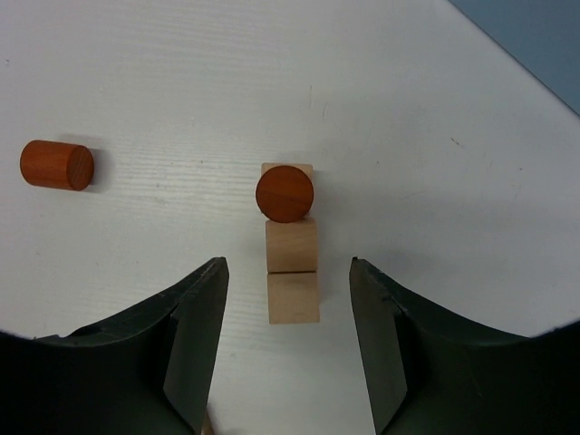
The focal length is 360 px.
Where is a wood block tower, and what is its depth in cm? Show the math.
Pixel: (292, 246)
Edges: (266, 244), (316, 240)
Apparent span = √((316 − 266)² + (244 − 240)²) = 50 px
Real span ≈ 2.9 cm
Distance = focal length × real span ÷ apparent span = 360 × 2.9 ÷ 50 = 20.9 cm
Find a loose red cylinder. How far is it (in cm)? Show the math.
Pixel: (57, 165)
Edges: (54, 187), (59, 141)
Apparent span = √((59 − 54)² + (187 − 141)²) = 46 px
Real span ≈ 2.8 cm
Distance = focal length × real span ÷ apparent span = 360 × 2.8 ÷ 46 = 21.9 cm
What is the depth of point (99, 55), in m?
0.233
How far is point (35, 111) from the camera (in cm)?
23.4
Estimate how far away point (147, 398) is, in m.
0.069
